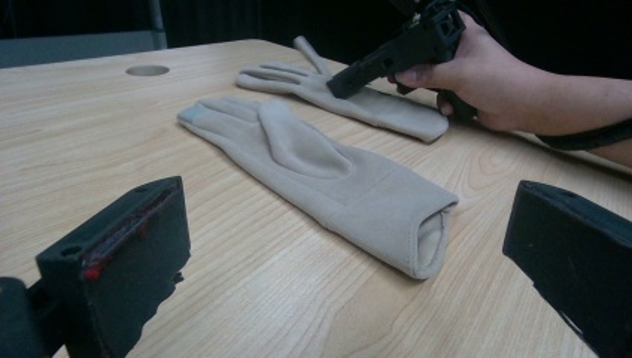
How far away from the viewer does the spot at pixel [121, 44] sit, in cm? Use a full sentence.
The distance from the camera to the spot at pixel [121, 44] is 140.5 cm.
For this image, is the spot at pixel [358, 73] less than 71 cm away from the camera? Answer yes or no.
Yes.
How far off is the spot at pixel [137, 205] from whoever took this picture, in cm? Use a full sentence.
Relative to the camera, the spot at pixel [137, 205] sits at a depth of 7.4 cm.
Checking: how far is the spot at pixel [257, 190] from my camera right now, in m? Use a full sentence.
In camera coordinates, the spot at pixel [257, 190] has a depth of 0.218 m.
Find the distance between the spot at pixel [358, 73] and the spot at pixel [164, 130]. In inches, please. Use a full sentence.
From the spot at pixel [358, 73] to the spot at pixel [164, 130] it is 7.5 in.
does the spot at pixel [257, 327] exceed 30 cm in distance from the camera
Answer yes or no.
No.
